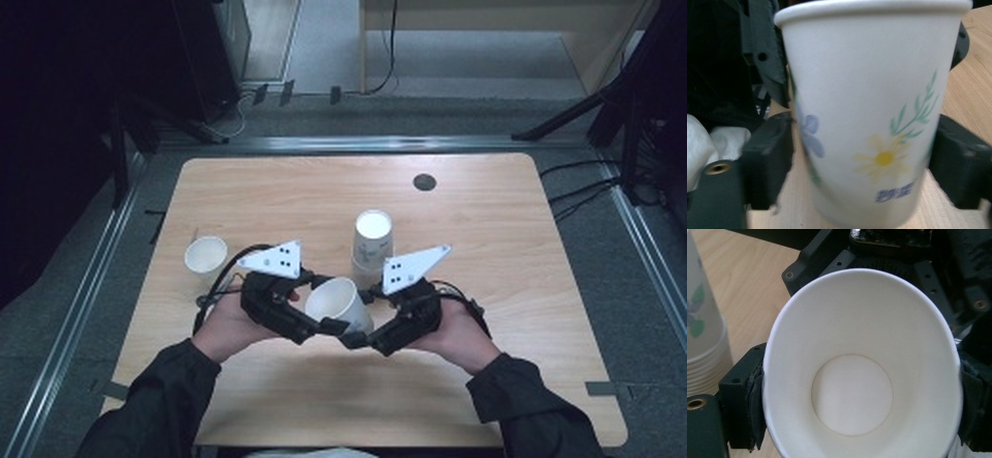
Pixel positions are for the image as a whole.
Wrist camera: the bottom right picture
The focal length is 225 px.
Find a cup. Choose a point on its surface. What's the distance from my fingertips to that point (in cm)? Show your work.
Where the fingertips would meet: at (848, 368), depth ≈ 11.4 cm
Cup: at (859, 379), depth ≈ 13.2 cm
Forward = object depth − fingertip depth = 13.2 − 11.4 = 1.8 cm
Right of the fingertips ≈ 0.8 cm
Down from the fingertips ≈ 0.8 cm
Total distance = √(forward² + right² + down²) = √(1.8² + 0.8² + 0.8²) = 2.1 cm
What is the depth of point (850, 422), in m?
0.125
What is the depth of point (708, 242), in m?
0.441
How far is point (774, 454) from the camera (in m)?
0.221
